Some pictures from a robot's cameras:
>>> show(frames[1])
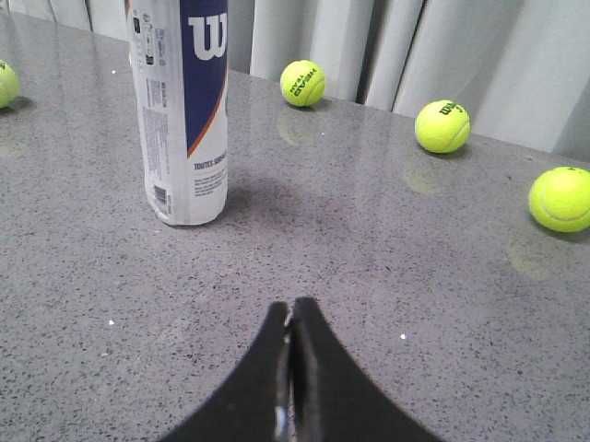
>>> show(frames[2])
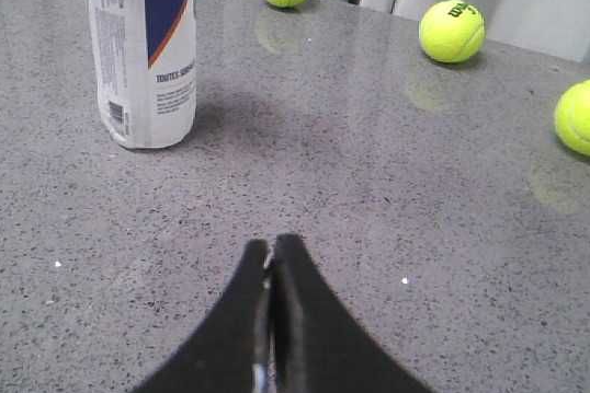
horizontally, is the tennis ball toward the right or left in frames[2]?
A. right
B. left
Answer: A.
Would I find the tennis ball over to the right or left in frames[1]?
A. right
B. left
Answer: A.
